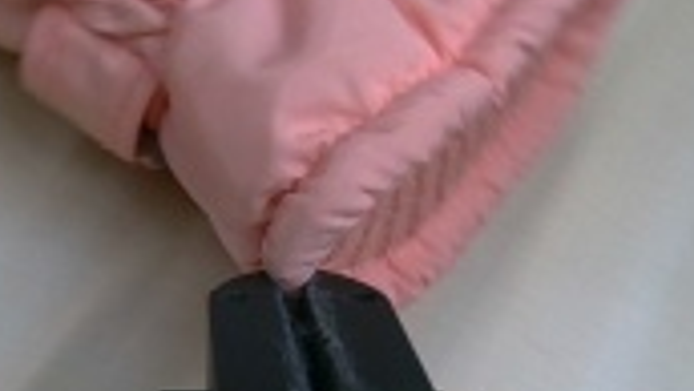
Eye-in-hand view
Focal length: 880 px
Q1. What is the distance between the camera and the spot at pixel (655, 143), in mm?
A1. 185 millimeters

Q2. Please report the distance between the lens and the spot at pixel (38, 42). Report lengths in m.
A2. 0.127 meters

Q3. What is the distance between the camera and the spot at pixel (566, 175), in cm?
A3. 17.5 centimeters

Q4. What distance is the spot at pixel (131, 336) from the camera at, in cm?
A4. 13.3 centimeters

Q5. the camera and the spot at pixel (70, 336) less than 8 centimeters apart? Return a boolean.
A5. False

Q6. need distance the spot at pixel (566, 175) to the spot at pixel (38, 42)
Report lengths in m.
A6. 0.100 meters

